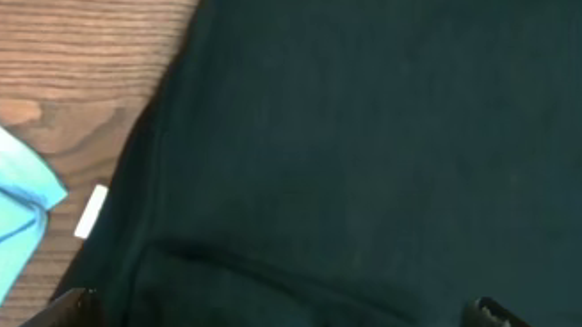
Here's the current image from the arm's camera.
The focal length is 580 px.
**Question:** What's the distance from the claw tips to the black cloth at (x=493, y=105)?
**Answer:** 23.5 cm

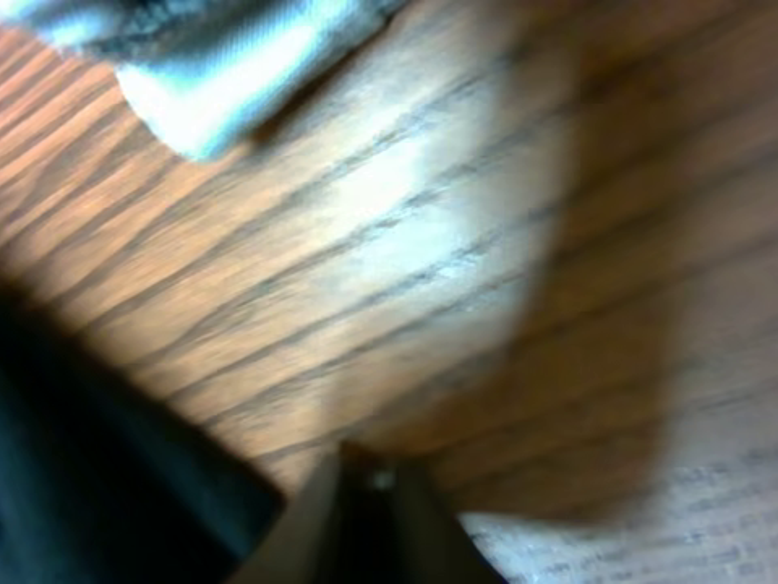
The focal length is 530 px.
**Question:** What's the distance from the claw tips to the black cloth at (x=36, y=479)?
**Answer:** 6.6 cm

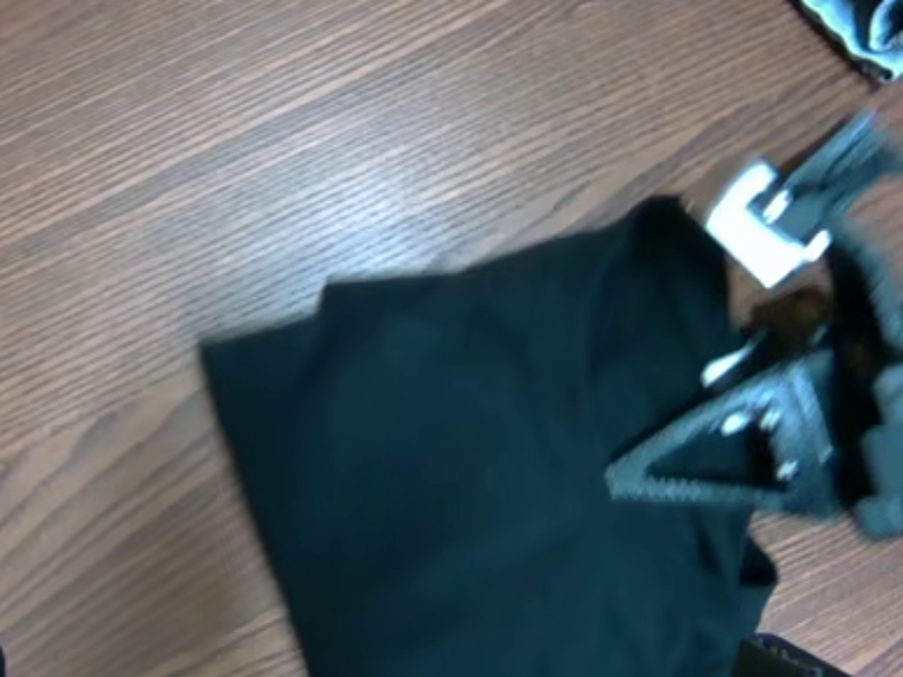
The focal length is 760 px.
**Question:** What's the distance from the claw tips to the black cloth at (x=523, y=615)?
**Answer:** 29.8 cm

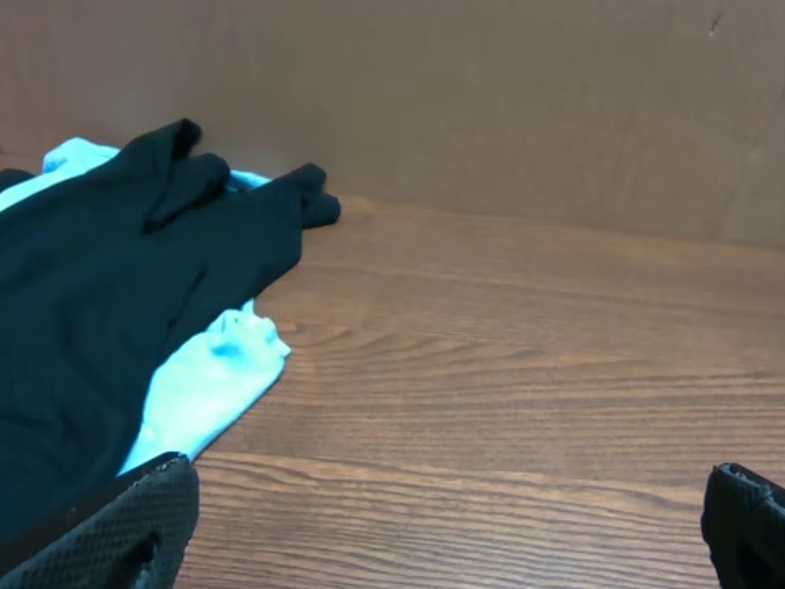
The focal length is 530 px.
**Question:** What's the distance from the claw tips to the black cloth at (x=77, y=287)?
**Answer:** 34.6 cm

